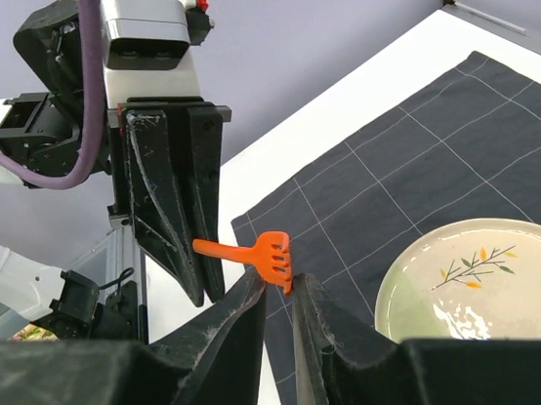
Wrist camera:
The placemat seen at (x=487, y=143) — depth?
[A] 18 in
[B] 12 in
A
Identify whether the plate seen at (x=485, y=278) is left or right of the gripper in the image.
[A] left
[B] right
B
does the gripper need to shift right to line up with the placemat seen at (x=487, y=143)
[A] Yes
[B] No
A
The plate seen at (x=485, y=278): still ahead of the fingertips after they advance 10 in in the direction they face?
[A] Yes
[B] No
B
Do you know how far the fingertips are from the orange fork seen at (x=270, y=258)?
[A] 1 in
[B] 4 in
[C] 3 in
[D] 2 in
A
